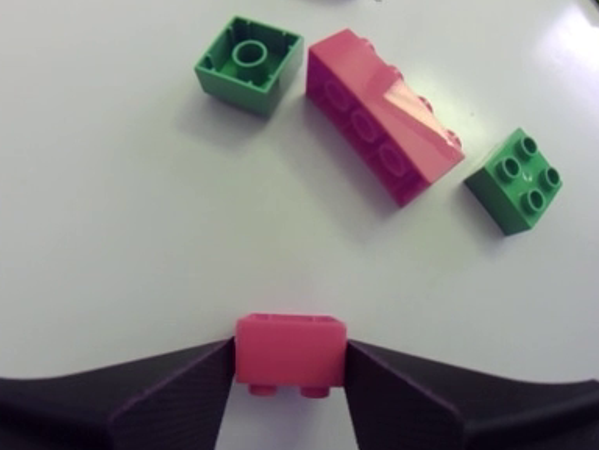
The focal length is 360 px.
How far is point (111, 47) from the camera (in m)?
0.146
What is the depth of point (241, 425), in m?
0.124
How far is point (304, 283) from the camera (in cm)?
13.0
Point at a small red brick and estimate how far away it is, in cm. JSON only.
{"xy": [289, 346], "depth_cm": 9.0}
